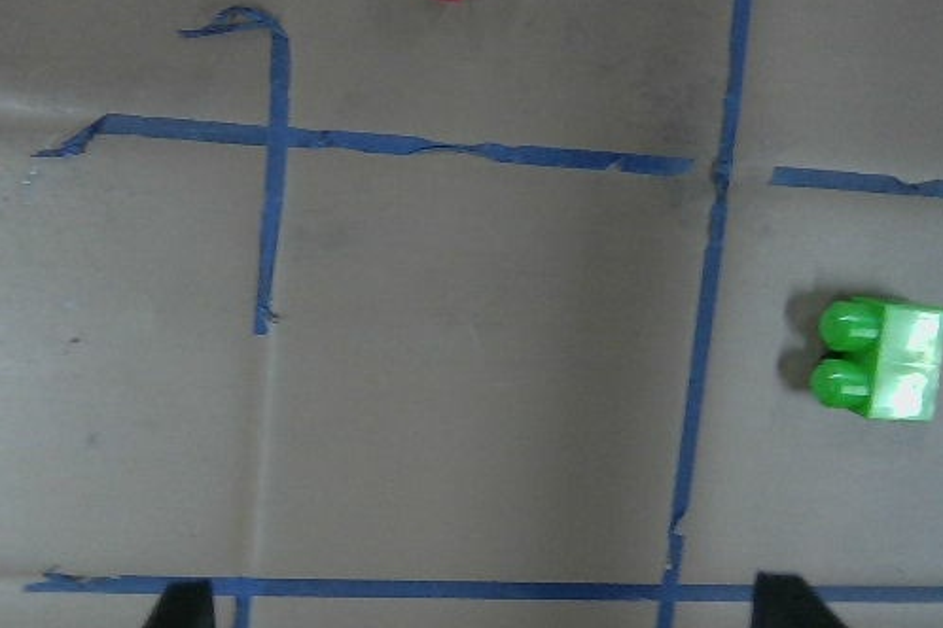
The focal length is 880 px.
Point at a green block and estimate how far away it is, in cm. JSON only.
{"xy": [877, 373], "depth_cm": 46.4}
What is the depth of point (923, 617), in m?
0.526
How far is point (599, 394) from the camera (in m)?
0.483
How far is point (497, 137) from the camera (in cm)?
45.8
